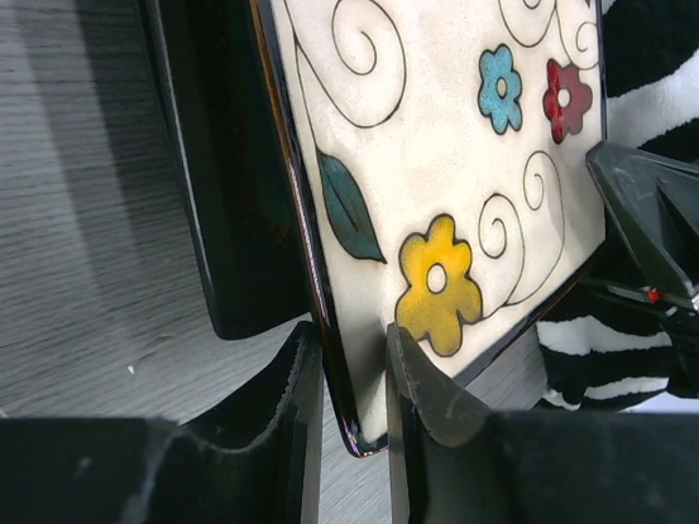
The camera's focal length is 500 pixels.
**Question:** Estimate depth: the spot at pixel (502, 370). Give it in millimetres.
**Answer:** It's 356mm away.

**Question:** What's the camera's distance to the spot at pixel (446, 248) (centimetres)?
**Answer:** 17.0cm from the camera.

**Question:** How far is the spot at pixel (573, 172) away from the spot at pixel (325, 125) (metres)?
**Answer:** It comes to 0.154m.

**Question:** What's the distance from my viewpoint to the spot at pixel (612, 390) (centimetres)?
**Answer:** 40.4cm or so.

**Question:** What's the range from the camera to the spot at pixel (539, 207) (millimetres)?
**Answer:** Roughly 214mm from the viewpoint.

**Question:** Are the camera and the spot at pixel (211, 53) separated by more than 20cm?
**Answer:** no

